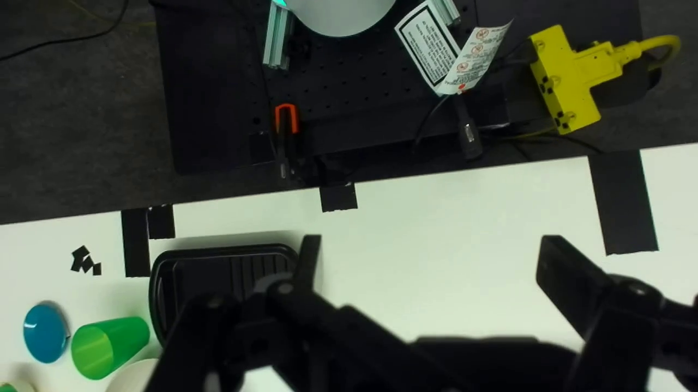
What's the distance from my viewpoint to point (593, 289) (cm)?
Estimated at 12.4 centimetres.
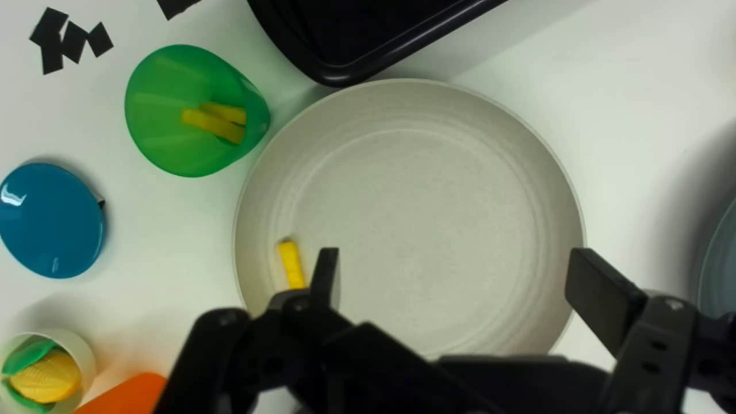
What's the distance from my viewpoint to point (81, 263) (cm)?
Estimated at 35.5 centimetres.
